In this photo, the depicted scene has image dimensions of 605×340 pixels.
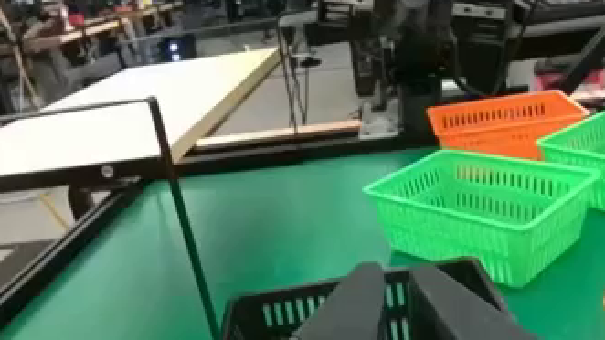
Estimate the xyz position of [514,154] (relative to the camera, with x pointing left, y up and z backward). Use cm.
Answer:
(-21.7, 1.6, -59.4)

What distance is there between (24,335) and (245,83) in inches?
11.30

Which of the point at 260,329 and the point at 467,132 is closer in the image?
the point at 260,329

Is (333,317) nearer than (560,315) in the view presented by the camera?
Yes

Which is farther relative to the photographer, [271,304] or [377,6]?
[377,6]

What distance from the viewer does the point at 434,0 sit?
1.798 ft

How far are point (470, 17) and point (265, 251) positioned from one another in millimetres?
301

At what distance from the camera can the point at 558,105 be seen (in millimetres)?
629

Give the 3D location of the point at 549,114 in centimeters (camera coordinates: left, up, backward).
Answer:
(-27.3, 6.2, -64.0)

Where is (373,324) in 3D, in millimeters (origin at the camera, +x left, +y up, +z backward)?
(-10, -21, -79)

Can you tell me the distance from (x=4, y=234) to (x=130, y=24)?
1.90m

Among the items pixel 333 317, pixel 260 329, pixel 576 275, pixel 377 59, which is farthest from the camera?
pixel 377 59

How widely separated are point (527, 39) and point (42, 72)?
4.03 metres

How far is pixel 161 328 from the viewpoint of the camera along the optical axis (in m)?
0.46

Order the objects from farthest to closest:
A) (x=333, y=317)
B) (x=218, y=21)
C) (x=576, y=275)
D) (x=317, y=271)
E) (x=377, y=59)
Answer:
(x=218, y=21) > (x=377, y=59) > (x=317, y=271) > (x=576, y=275) > (x=333, y=317)

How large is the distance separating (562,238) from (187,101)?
0.32 metres

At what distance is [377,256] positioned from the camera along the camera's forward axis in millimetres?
504

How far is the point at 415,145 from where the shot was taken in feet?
2.45

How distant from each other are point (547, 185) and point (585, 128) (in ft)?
0.40

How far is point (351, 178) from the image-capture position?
0.69 metres

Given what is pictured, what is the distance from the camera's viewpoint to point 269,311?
1.226ft

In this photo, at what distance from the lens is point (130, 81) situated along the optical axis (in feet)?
2.19

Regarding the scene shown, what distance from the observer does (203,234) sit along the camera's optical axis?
0.62 meters
